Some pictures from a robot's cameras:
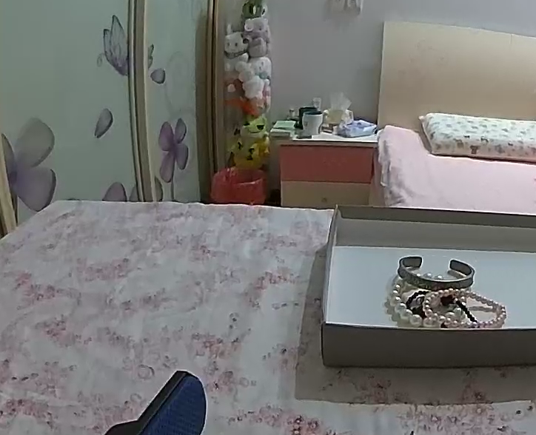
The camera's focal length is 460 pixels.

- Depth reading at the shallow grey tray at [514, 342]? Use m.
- About 0.256 m.
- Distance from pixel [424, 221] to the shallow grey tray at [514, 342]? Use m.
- About 0.207 m.
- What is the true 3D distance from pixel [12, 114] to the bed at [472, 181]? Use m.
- About 1.485 m.
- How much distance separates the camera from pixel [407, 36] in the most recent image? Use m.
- About 2.080 m.
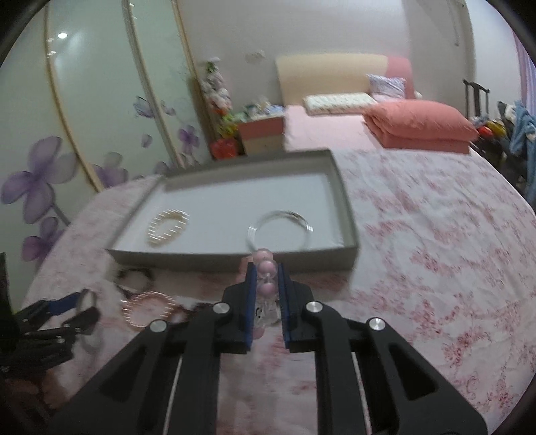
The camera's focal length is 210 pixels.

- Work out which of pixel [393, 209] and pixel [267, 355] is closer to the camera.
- Pixel [267, 355].
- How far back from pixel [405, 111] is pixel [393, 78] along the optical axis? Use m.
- About 0.614 m.
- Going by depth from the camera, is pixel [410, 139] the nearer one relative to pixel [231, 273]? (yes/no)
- No.
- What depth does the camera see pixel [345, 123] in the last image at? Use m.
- About 1.321 m.
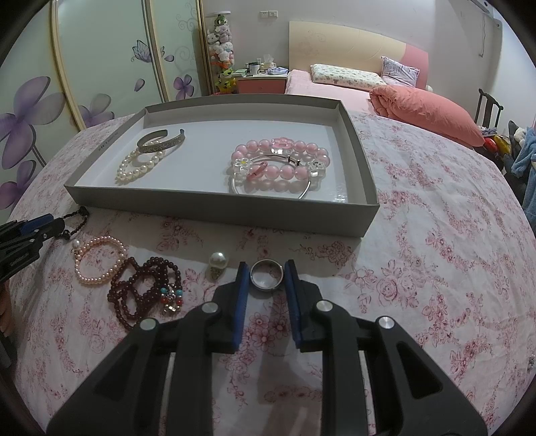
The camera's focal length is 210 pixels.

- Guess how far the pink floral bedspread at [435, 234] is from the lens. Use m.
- About 0.138 m.
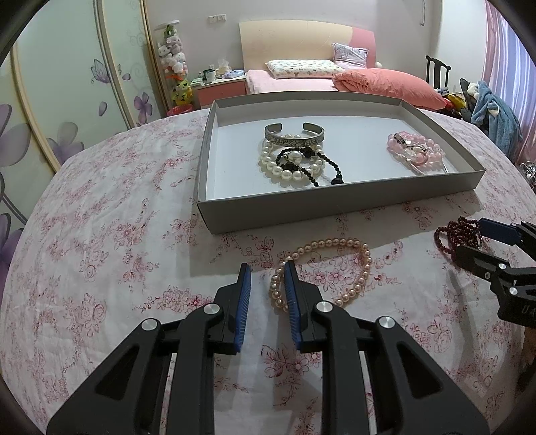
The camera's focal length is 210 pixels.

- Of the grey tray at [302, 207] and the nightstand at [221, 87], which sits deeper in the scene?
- The nightstand.
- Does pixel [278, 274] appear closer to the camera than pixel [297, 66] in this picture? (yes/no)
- Yes.
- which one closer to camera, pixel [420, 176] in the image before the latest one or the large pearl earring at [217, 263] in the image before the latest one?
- The large pearl earring at [217, 263] in the image before the latest one.
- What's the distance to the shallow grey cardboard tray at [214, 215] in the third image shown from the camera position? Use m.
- About 0.144 m.
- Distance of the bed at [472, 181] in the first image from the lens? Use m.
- About 1.540 m.
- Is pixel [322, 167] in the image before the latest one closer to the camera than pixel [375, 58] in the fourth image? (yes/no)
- Yes.
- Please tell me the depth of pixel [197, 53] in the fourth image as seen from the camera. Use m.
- About 1.458 m.
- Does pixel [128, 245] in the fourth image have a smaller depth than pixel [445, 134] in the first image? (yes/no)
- Yes.
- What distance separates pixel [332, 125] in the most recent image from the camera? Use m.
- About 0.249 m.
